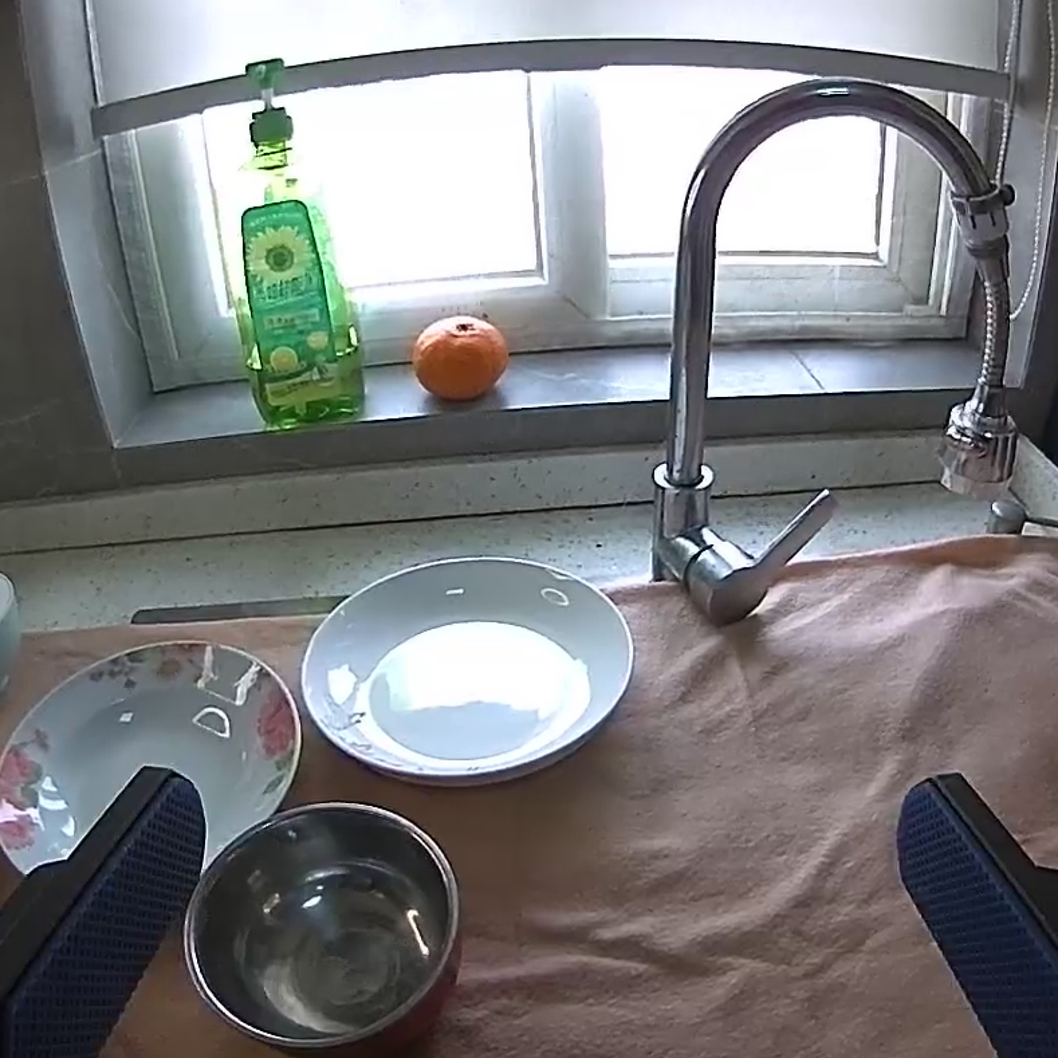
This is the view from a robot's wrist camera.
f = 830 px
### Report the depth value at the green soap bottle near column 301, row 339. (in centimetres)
58.3 centimetres.

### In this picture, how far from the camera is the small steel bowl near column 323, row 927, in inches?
12.5 inches.

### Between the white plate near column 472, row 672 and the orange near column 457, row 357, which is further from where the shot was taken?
The orange.

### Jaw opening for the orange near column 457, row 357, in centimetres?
7.2 centimetres.

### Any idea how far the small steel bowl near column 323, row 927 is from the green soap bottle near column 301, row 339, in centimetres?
42.0 centimetres.

